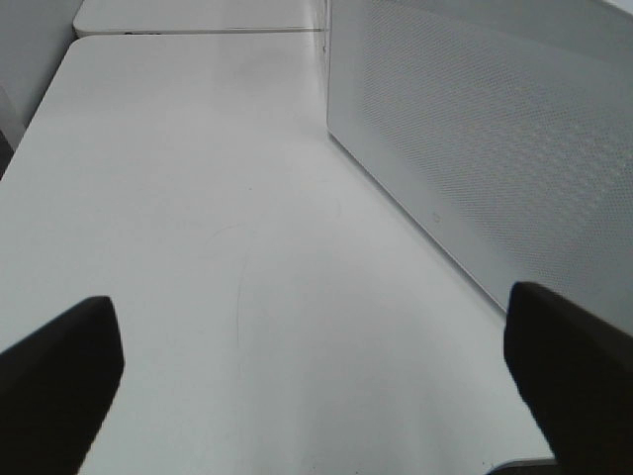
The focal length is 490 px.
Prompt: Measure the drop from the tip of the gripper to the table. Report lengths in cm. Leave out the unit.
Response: 25.2

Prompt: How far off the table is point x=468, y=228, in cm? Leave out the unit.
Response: 4.8

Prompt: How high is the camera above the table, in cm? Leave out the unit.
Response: 36.3

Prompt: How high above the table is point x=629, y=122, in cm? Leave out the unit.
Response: 20.3

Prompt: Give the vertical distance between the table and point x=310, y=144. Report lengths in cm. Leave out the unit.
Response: 0.0

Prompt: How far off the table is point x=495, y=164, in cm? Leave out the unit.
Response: 12.4

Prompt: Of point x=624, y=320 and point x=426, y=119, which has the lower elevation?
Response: point x=624, y=320

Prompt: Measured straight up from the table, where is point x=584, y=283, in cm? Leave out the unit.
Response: 9.2

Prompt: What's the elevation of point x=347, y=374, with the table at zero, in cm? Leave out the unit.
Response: 0.0

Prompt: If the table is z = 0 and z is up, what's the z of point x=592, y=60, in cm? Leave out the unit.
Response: 22.1

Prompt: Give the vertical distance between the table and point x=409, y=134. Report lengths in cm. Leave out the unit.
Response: 9.0

